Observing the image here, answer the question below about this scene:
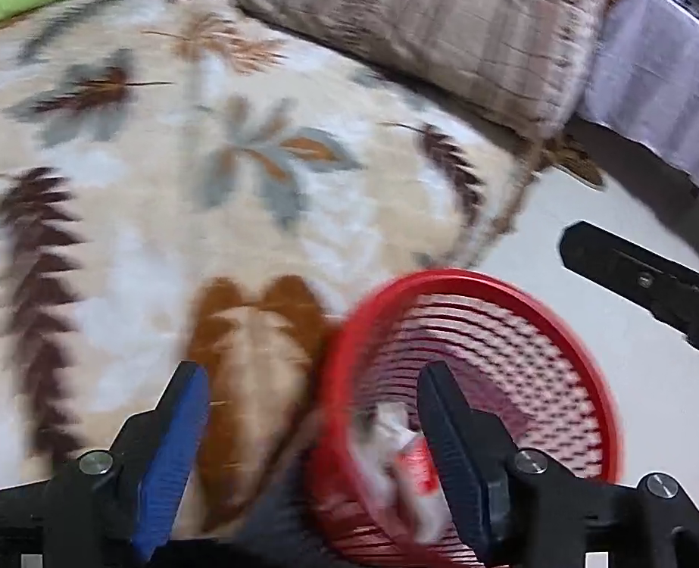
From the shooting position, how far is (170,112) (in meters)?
0.349

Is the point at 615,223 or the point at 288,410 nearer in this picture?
the point at 288,410

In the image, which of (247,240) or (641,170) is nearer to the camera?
(247,240)

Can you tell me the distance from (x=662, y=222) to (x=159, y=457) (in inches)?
80.32

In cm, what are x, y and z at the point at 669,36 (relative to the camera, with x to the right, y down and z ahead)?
(117.2, -84.6, 120.2)

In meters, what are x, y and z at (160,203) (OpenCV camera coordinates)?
(-0.120, -0.051, 0.278)

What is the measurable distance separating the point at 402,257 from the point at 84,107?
28.8 cm

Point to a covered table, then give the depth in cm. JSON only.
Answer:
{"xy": [696, 110], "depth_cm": 128.5}

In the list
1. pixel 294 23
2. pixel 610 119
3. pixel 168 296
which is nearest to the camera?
pixel 168 296

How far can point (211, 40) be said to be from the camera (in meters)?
0.422

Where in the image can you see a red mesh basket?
[513, 307]

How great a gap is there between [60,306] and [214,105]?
0.697 ft

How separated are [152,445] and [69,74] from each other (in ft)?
1.345

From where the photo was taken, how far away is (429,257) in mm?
363

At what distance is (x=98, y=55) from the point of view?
379 mm

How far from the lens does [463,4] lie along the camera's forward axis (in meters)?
0.467

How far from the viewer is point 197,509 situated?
204 millimetres

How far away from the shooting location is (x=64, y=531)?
0.055m

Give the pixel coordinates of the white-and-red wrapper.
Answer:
[405, 466]

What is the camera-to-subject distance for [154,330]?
0.743 ft
